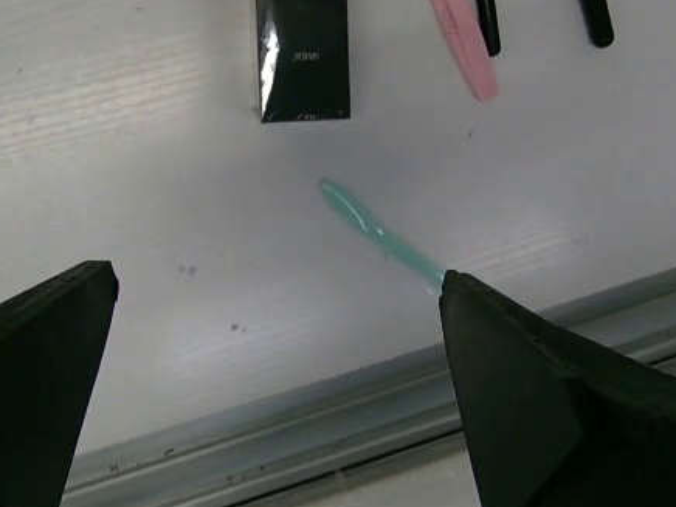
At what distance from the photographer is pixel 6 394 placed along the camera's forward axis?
9.7 centimetres

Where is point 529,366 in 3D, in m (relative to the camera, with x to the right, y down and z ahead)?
(0.029, 0.017, 0.095)

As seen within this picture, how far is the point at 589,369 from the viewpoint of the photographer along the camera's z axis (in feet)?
0.29

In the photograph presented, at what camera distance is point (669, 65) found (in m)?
0.34

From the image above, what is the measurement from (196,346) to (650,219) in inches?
10.41

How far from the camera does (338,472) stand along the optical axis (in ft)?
1.21

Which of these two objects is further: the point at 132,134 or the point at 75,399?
the point at 132,134

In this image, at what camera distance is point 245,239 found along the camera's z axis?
0.32 m

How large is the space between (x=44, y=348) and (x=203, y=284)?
208 millimetres

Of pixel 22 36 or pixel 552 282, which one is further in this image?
pixel 552 282

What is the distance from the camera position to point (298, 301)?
12.98 inches

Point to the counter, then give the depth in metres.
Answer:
[34, 68], 0.276 metres

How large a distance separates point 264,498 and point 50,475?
0.869ft

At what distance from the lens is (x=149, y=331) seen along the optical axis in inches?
12.55

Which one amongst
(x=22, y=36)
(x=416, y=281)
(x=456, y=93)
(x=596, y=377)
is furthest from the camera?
(x=416, y=281)

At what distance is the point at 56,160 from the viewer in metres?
0.29

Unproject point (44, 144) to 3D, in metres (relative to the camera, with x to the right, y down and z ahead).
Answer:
(-0.144, -0.053, 0.285)

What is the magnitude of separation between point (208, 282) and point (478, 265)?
148mm
